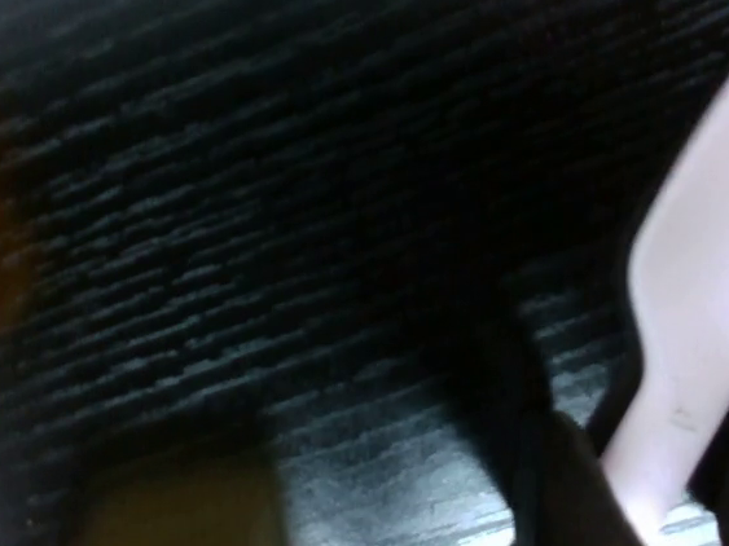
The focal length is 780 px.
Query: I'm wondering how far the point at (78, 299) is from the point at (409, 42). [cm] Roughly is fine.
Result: Around 6 cm.
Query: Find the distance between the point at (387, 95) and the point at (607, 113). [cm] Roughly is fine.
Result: Around 3 cm.
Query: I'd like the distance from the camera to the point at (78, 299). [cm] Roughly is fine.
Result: Around 12 cm.
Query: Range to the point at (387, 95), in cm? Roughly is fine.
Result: Around 11 cm.
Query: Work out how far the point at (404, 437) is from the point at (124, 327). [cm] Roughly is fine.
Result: Around 5 cm.
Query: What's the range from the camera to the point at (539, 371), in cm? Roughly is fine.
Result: Around 12 cm.
